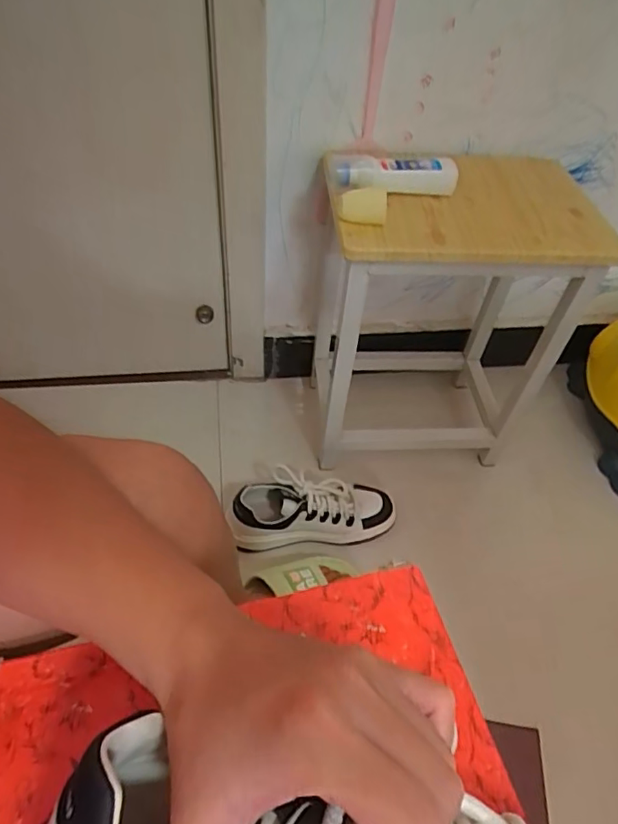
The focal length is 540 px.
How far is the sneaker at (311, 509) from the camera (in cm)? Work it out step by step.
Edges: (227, 513), (392, 501)
Actual size across the view ≈ 24.9 cm
Apparent size = √((392 - 227)² + (513 - 501)²) = 165 px
Distance = focal length · actual size / apparent size = 540 · 24.9 / 165 = 81.5 cm
